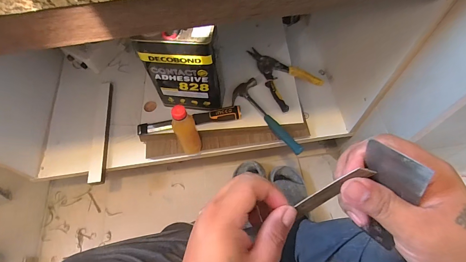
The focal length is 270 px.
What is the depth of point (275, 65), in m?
0.757
